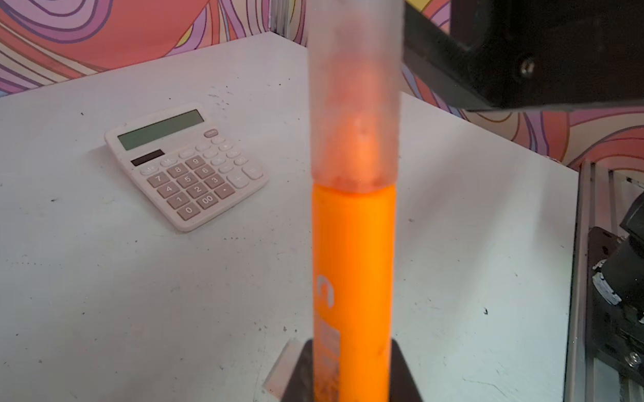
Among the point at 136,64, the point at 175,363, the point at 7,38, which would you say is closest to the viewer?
the point at 175,363

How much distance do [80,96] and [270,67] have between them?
30.6 cm

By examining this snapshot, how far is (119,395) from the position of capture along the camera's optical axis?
0.26 metres

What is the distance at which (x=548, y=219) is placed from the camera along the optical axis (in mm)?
454

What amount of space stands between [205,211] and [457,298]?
0.880 feet

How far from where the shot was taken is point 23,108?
1.523ft

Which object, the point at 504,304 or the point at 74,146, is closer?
the point at 504,304

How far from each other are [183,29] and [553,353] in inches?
29.25

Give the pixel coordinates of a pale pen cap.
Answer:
(353, 39)

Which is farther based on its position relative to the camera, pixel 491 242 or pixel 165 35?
pixel 165 35

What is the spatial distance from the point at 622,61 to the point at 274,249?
0.32 metres

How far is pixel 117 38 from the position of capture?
0.58 meters

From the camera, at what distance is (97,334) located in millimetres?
285

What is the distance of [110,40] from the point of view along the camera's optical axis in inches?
22.74

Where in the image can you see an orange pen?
[353,290]

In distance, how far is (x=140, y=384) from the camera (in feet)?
0.87

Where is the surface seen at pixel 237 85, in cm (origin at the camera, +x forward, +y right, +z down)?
(58.8, -14.2, -18.6)

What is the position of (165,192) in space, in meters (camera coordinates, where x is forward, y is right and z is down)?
(0.368, -0.158, -0.010)

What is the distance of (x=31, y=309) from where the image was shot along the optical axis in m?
0.29
